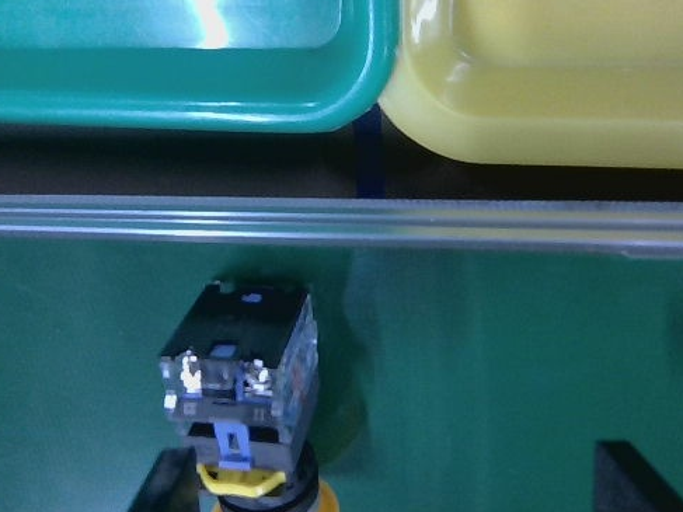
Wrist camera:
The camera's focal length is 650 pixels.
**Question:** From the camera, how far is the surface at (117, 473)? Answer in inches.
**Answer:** Approximately 8.9 in

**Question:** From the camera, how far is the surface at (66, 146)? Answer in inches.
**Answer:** Approximately 9.8 in

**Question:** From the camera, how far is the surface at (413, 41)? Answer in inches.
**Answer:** Approximately 7.1 in

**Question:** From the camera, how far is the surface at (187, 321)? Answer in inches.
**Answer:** Approximately 6.7 in

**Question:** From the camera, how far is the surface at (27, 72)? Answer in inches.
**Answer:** Approximately 8.6 in

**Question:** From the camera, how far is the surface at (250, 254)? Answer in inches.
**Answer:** Approximately 7.0 in

